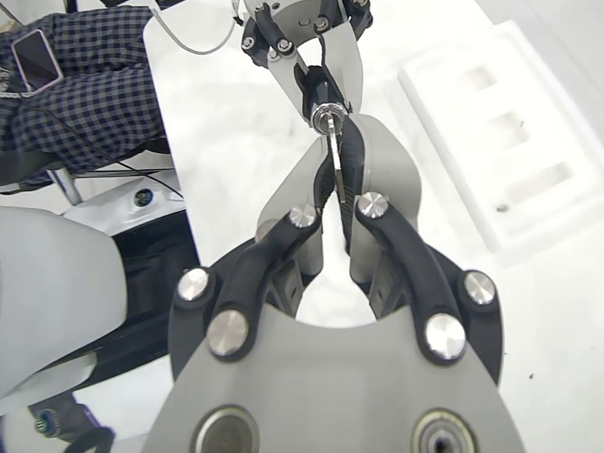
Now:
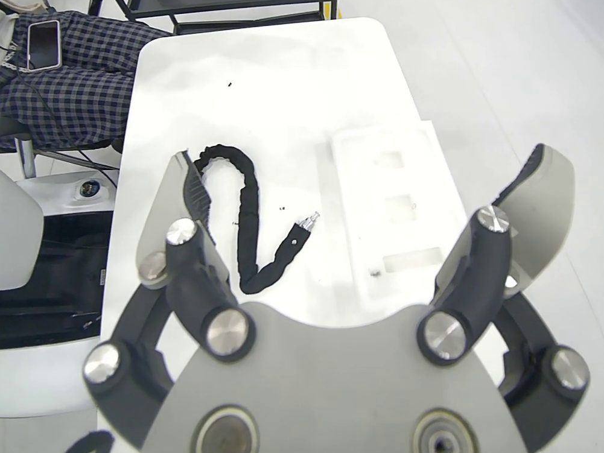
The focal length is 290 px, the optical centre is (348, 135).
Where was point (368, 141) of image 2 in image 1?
[446, 63]
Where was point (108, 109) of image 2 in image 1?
[134, 110]
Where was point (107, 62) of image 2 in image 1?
[109, 59]
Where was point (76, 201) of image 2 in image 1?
[134, 213]
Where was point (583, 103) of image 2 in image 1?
out of view
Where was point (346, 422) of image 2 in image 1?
on the gripper
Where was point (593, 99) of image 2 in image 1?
out of view
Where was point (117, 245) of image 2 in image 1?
[207, 250]
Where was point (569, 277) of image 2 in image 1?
out of view
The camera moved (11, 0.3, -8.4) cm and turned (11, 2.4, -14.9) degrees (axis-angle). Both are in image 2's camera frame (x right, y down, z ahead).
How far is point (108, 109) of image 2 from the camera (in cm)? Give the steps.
Same point in image 1: (134, 110)
Lens distortion: too large to triangulate
Depth: about 66.3 cm
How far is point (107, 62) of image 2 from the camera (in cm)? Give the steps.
Same point in image 1: (109, 59)
Lens distortion: too large to triangulate
Depth: about 74.5 cm
